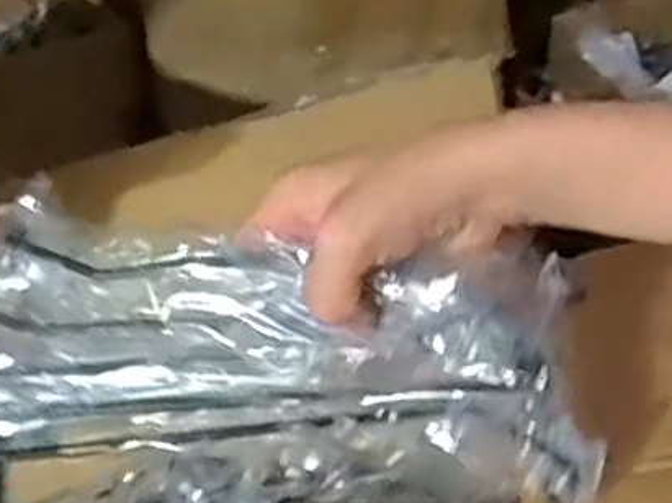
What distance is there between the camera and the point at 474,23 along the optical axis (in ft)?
5.644

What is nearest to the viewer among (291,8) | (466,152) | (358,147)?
(466,152)

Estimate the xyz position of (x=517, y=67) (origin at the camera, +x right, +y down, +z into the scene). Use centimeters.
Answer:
(31.3, -31.7, 188.0)

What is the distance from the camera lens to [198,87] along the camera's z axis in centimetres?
175.7

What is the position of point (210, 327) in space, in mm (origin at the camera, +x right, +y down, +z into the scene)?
(-52, 32, 451)

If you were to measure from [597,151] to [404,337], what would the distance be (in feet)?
0.356

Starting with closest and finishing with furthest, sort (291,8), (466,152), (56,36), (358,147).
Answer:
(466,152) → (358,147) → (291,8) → (56,36)

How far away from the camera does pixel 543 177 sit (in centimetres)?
43.9

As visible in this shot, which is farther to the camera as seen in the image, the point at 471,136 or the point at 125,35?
the point at 125,35

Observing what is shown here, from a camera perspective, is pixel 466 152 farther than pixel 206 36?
No

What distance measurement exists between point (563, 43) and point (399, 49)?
17.77 inches

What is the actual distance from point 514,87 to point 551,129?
59.31 inches

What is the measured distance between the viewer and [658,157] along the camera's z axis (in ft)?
1.418

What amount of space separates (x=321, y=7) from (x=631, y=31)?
684mm

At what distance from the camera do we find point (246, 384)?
0.455 meters

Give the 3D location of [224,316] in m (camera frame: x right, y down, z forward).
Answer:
(-0.046, 0.027, 0.450)

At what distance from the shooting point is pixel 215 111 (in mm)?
1819

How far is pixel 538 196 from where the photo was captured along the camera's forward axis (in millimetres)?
447

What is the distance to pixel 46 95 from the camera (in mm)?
1826

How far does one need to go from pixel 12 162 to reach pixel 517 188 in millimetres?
1564

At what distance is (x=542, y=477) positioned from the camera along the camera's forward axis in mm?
484

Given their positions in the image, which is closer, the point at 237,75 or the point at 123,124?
the point at 237,75

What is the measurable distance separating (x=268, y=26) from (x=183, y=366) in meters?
1.232
